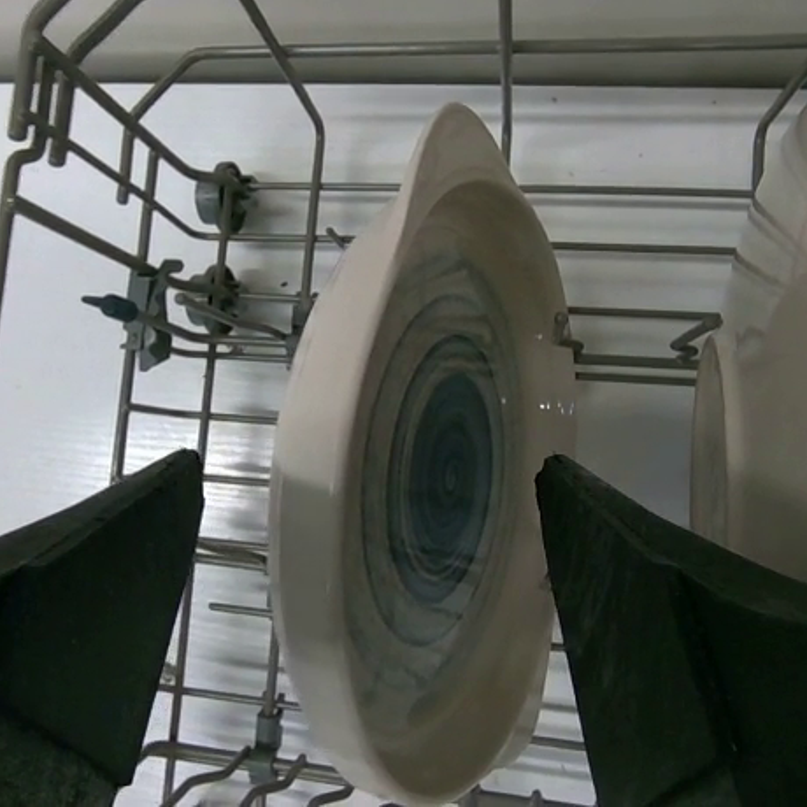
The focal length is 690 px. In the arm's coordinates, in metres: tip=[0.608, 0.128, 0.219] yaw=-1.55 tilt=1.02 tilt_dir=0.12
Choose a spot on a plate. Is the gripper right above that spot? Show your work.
Plate: at (427, 407)
Going straight down, the gripper lands at: (367, 469)
Error right in the picture: about 0.008 m
Error up in the picture: about 0.018 m
Picture right, in the arm's axes = (cos(yaw), sin(yaw)) = (cos(-1.55), sin(-1.55)) = (0.021, -1.000)
Picture up, in the arm's axes = (-sin(yaw), cos(yaw)) = (1.000, 0.021)
Move = error right * picture right + error up * picture up = 0.008 * (0.021, -1.000) + 0.018 * (1.000, 0.021) = (0.018, -0.008) m
Goal = tip + move = (0.608, 0.128) + (0.018, -0.008) = (0.626, 0.120) m
Distance to move = sqrt(0.018^2 + (-0.008)^2) = 0.01970 m
Lined up (within 0.02 m)? 0.01970 < 0.02, so yes
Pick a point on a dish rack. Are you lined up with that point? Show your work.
Dish rack: at (53, 78)
Going straight down, the gripper lands at: (367, 469)
Error right in the picture: about -0.114 m
Error up in the picture: about 0.128 m
Picture right, in the arm's axes = (cos(yaw), sin(yaw)) = (cos(-1.55), sin(-1.55)) = (0.021, -1.000)
Picture up, in the arm's axes = (-sin(yaw), cos(yaw)) = (1.000, 0.021)
Move = error right * picture right + error up * picture up = -0.114 * (0.021, -1.000) + 0.128 * (1.000, 0.021) = (0.126, 0.117) m
Goal = tip + move = (0.608, 0.128) + (0.126, 0.117) = (0.734, 0.245) m
Distance to move = sqrt(0.126^2 + 0.117^2) = 0.172 m
Lined up (within 0.02 m)? 0.172 >= 0.02, so no
